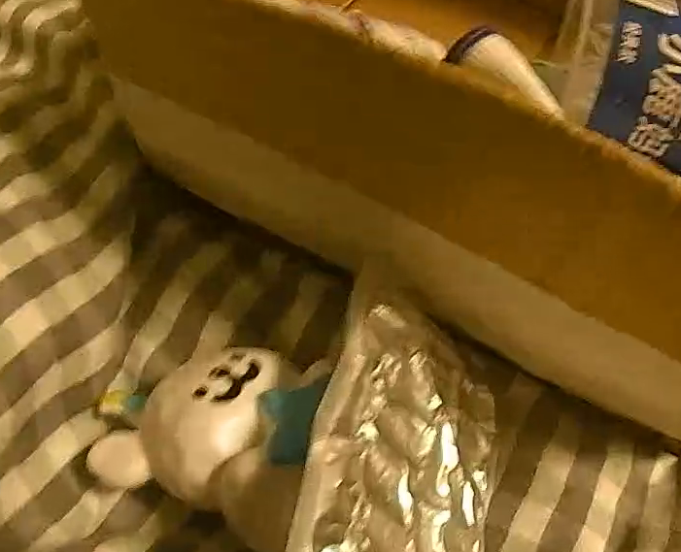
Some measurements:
Between the point at (0, 102) and the point at (391, 111), the object deeper in the scene is the point at (0, 102).
In the depth comparison of the point at (31, 208) and the point at (48, 54), the closer one is the point at (31, 208).
The distance separating the point at (48, 54) and the point at (31, 208) is roughly 2.9 inches.
The point at (426, 227) lies at roughly 5.3 inches from the camera.
